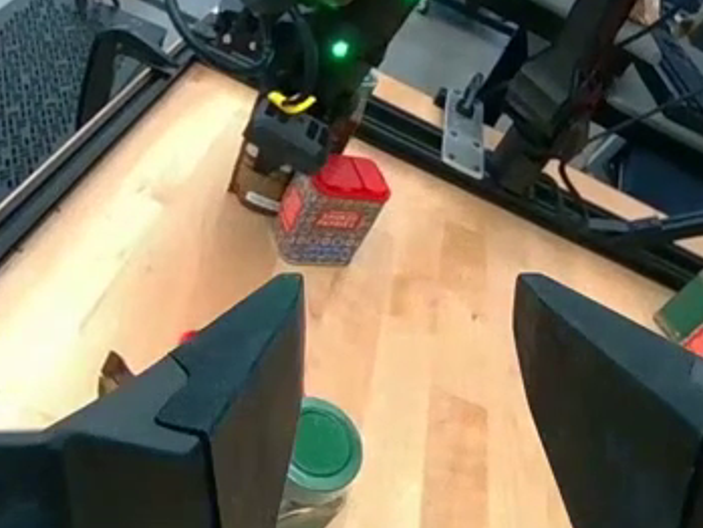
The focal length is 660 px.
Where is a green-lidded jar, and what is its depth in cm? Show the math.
Location: (329, 442)
Edges: (317, 505), (336, 408)
Size in pixels = √((336 - 317)² + (505 - 408)²) = 99 px
Real size ≈ 4.2 cm
Distance from the camera = focal length · real size / size in pixels = 660 · 4.2 / 99 = 28.0 cm
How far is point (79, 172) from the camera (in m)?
0.481
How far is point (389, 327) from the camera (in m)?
0.511
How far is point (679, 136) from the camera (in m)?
0.998
